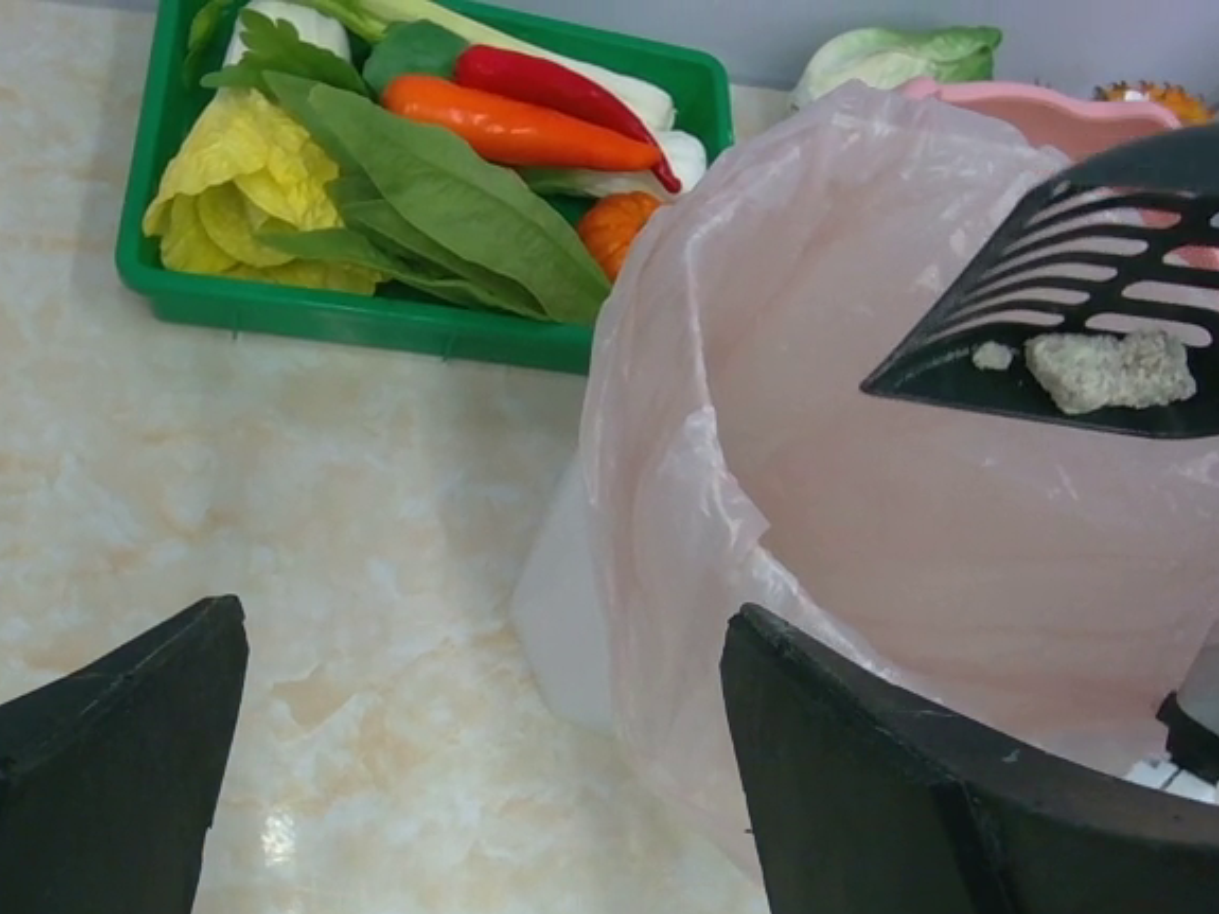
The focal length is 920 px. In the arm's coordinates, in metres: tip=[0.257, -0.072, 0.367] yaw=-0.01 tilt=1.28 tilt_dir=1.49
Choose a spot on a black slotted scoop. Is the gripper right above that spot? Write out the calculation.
Black slotted scoop: pixel (1092, 264)
Spot straight below the gripper: (312, 808)
Offset right in the picture ≈ 0.159 m
Offset up in the picture ≈ 0.106 m
Picture right, in the arm's axes = (cos(yaw), sin(yaw)) = (cos(-0.01), sin(-0.01)) = (1.000, -0.010)
Picture up, in the arm's axes = (-sin(yaw), cos(yaw)) = (0.010, 1.000)
Move = offset right · picture right + offset up · picture up = 0.159 · (1.000, -0.010) + 0.106 · (0.010, 1.000) = (0.160, 0.104) m
Goal = tip + move = (0.257, -0.072) + (0.160, 0.104) = (0.417, 0.032) m
Length of the move = √(0.160² + 0.104²) = 0.191 m
Lined up (within 0.02 m)? 0.191 ≥ 0.02, so no
